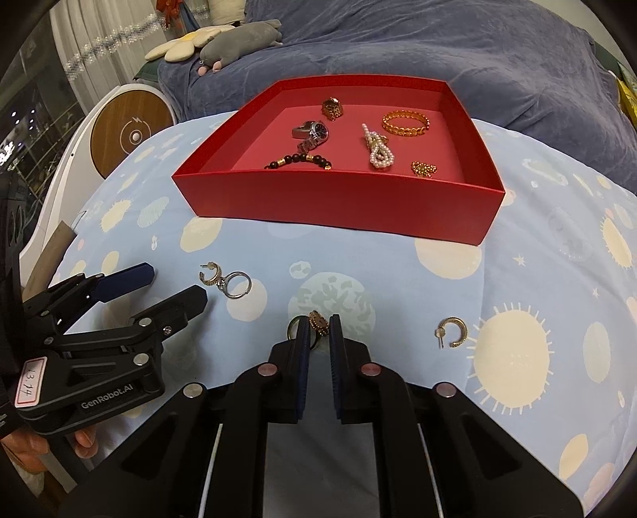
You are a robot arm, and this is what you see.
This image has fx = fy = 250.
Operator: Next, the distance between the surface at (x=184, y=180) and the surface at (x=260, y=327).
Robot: 13.0 cm
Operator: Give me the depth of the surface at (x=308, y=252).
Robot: The surface at (x=308, y=252) sits about 16.7 cm away.
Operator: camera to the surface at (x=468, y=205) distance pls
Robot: Looks like 12.3 cm.
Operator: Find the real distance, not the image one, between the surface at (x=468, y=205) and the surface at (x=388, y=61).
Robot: Best guess: 71.6 cm.
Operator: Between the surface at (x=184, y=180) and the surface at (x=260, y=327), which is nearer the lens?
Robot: The surface at (x=260, y=327) sits closer.
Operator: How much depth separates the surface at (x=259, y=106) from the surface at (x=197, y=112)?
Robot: 60.8 cm.
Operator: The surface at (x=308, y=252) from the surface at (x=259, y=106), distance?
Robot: My estimate is 22.9 cm.
